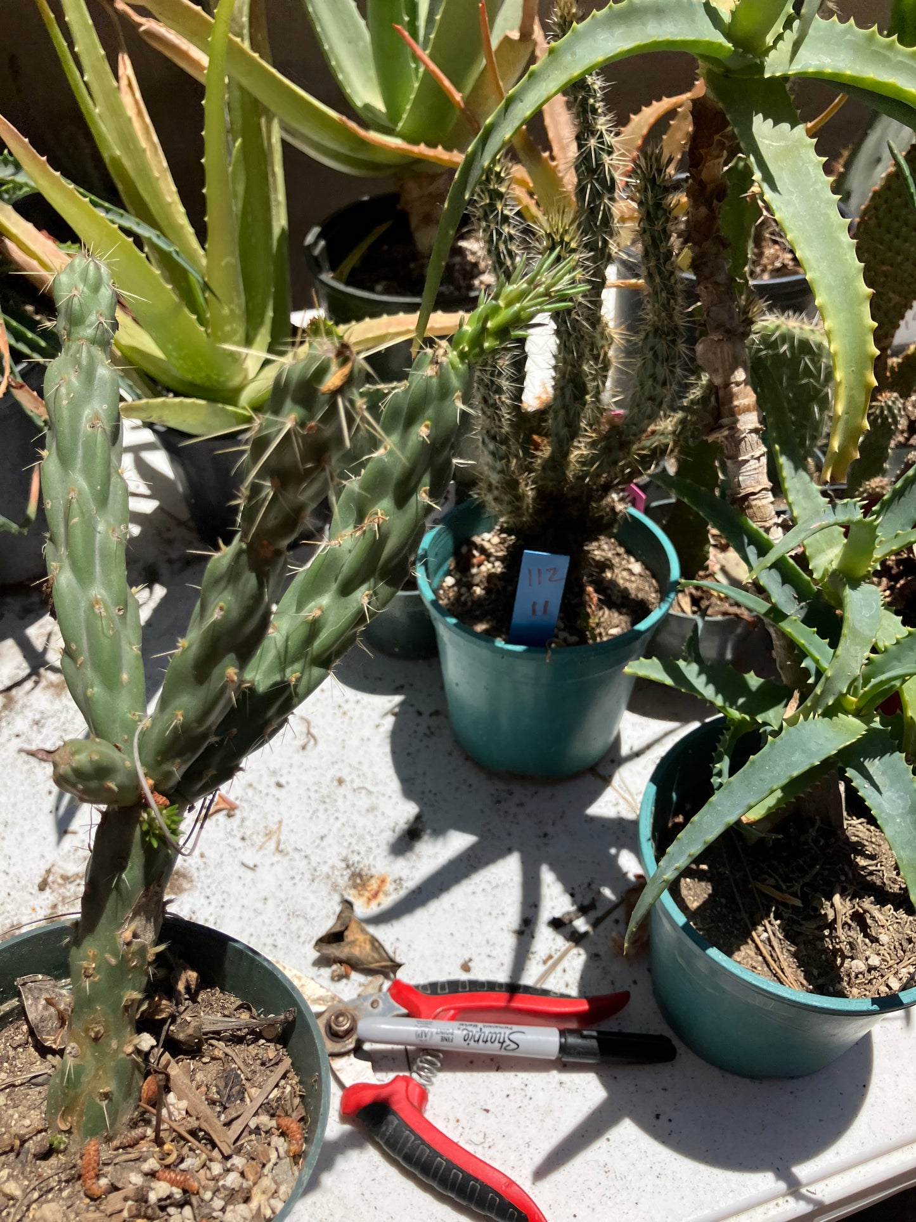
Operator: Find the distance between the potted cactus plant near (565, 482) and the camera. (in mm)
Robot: Close to 516 mm.
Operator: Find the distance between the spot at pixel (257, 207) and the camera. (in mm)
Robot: Close to 611 mm.
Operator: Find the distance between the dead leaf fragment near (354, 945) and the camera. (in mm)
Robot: Close to 498 mm.
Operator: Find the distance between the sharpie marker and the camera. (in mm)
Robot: Close to 454 mm.
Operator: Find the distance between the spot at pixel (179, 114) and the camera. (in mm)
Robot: Close to 747 mm.
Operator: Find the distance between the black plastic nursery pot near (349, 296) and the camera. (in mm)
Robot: Close to 642 mm.
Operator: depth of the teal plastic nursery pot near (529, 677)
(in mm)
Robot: Depth: 509 mm.
